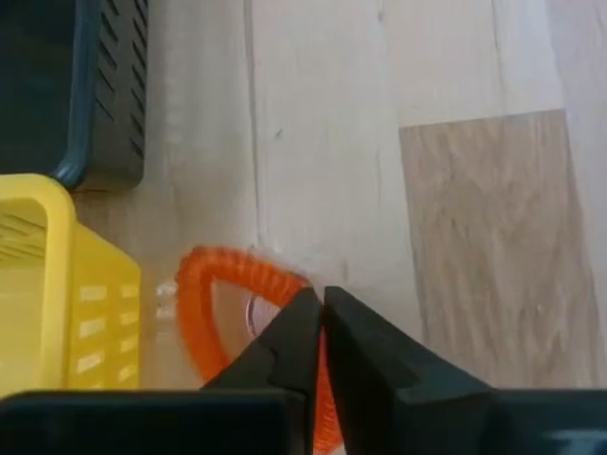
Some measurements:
the surface at <466, 253> to the surface at <136, 348> dist (millimeters): 97
camera-to-surface at <253, 328> distance (millimeters): 119
the surface at <136, 348> distance from viewpoint (millimeters): 118
the surface at <456, 20> distance from viewpoint (millimeters): 127
